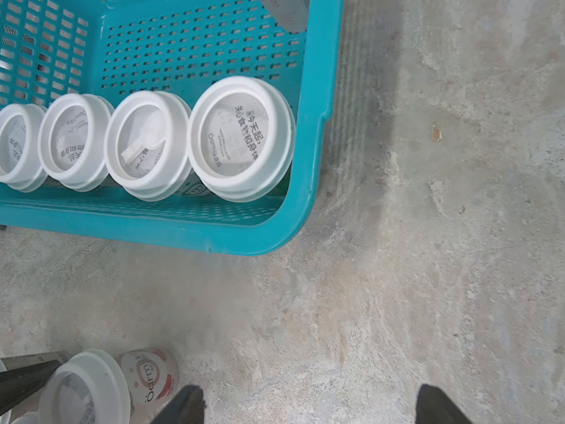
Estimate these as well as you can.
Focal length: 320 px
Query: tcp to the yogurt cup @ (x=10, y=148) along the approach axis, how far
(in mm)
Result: about 220 mm
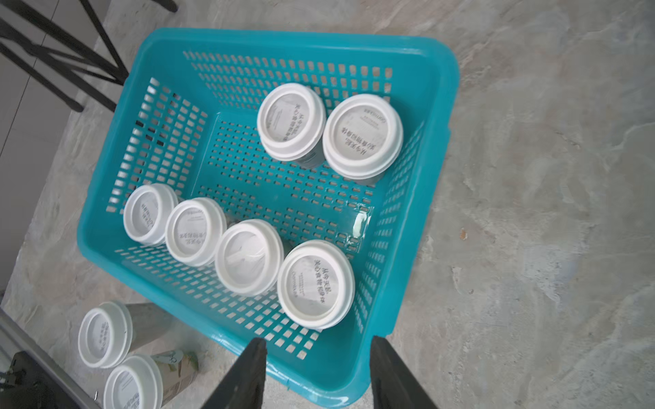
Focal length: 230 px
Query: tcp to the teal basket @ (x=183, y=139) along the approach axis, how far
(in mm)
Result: about 283 mm
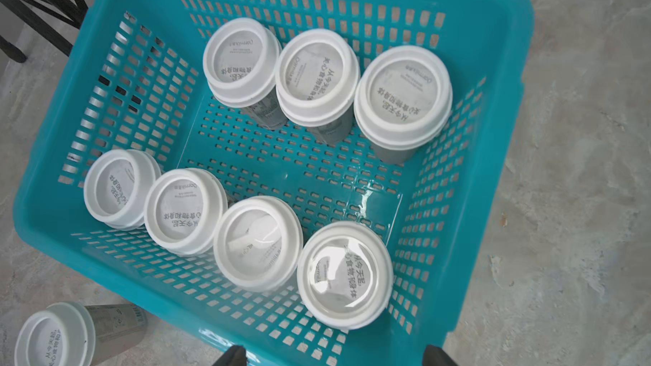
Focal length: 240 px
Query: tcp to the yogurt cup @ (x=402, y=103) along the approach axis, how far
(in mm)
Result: about 147 mm
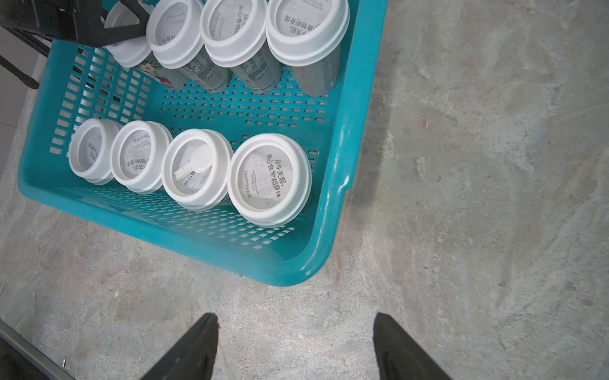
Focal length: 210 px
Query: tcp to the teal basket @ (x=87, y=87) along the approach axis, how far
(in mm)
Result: about 239 mm
